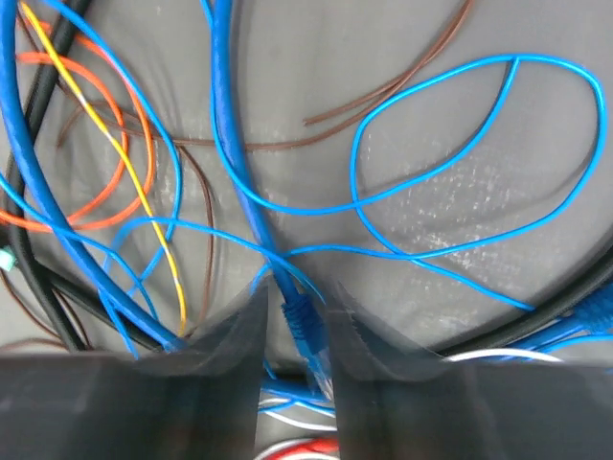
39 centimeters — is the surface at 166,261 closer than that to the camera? Yep.
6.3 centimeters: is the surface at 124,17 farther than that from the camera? Yep.
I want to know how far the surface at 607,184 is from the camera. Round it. Approximately 13 centimeters.
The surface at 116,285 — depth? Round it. Approximately 15 centimeters.
